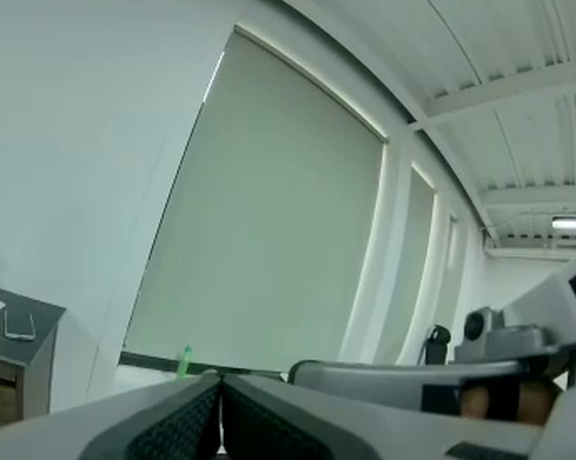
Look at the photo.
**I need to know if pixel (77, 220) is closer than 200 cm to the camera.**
yes

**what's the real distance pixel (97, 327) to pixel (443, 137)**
The distance from pixel (97, 327) to pixel (443, 137) is 299 cm.

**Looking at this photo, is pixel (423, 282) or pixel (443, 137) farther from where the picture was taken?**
As for pixel (423, 282) and pixel (443, 137), the farther away is pixel (423, 282).

